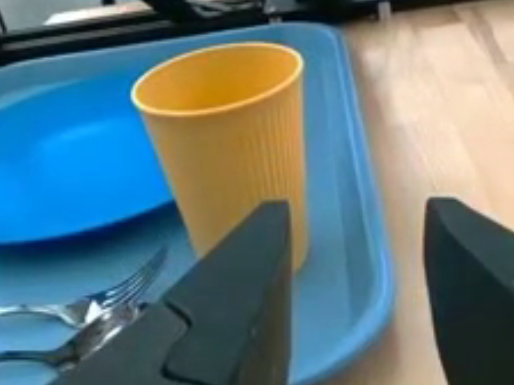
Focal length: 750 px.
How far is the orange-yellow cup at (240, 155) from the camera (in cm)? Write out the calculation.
True size: about 6.7 cm
Edge pixels: (160, 157), (305, 155)
Size in pixels = sqrt((305 - 160)^2 + (157 - 155)^2) = 145 px
Depth = focal length * true size / size in pixels = 750 * 6.7 / 145 = 34.7 cm
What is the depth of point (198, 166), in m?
0.333
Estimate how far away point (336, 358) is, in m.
0.295
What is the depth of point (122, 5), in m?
0.887
